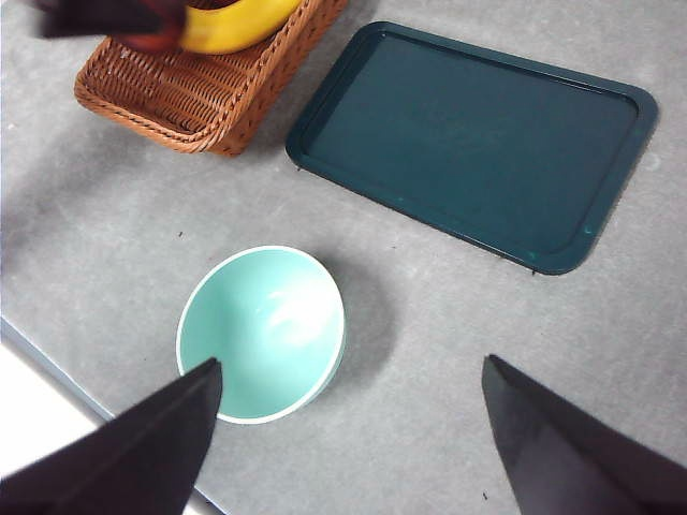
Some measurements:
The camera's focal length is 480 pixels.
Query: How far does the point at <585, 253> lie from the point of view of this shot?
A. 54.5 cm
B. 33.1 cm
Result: B
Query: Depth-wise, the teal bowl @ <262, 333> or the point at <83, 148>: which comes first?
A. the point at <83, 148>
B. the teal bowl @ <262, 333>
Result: B
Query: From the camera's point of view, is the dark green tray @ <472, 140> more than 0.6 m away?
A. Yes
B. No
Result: B
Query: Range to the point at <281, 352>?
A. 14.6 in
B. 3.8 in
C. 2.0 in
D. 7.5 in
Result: A
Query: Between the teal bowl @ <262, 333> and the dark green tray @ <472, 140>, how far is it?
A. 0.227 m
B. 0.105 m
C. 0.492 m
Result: A
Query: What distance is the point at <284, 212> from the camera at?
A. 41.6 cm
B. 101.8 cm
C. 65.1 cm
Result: A
